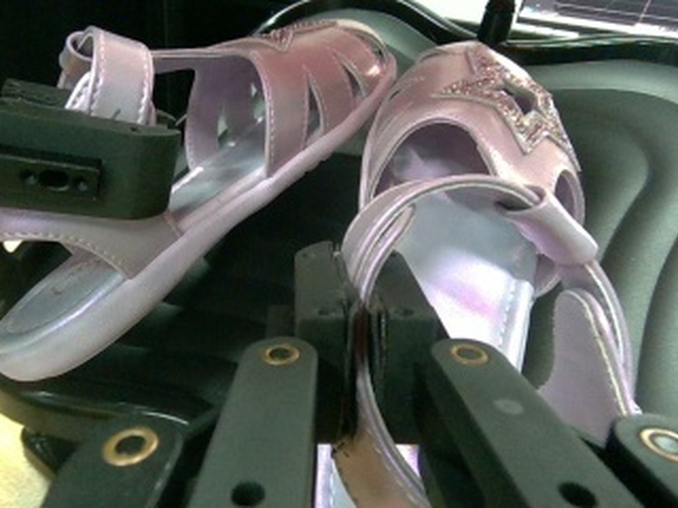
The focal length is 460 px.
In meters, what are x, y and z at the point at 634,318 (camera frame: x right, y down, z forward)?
(0.102, 0.022, 0.167)

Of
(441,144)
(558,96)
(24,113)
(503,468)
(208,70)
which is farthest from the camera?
(558,96)

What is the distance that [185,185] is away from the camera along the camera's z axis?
16.0cm

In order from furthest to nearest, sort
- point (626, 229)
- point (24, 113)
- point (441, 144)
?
point (626, 229) → point (441, 144) → point (24, 113)

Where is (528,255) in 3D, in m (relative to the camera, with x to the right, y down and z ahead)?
(0.057, 0.000, 0.142)

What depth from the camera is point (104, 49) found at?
0.359 feet

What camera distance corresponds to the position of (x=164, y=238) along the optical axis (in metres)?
0.135

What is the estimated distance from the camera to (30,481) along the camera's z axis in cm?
22.8

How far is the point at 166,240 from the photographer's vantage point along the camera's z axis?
136 millimetres

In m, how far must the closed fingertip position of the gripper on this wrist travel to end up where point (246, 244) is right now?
0.100

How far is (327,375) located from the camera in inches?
3.13

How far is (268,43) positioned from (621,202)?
153 mm

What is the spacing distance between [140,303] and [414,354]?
3.70 inches

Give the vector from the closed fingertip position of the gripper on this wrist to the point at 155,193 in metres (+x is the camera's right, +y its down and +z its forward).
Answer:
(-0.049, -0.022, 0.005)

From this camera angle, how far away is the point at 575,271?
133 mm

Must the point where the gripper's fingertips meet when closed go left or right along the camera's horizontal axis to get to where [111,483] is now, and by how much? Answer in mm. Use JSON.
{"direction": "left", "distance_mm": 25}

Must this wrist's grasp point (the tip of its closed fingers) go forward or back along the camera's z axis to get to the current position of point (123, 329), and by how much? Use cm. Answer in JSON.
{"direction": "forward", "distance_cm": 2.8}

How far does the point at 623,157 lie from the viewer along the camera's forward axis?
206mm

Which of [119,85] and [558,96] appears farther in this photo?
[558,96]

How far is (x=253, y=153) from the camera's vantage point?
16.4 cm

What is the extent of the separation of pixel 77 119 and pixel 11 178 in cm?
2.0

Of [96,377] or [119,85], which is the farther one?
[96,377]

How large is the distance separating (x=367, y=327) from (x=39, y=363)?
0.379 feet

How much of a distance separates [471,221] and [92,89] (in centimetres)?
11.1

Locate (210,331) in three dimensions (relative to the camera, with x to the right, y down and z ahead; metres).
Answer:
(-0.050, 0.030, 0.176)

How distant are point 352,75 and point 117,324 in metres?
0.123

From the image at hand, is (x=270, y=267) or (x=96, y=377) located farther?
(x=270, y=267)
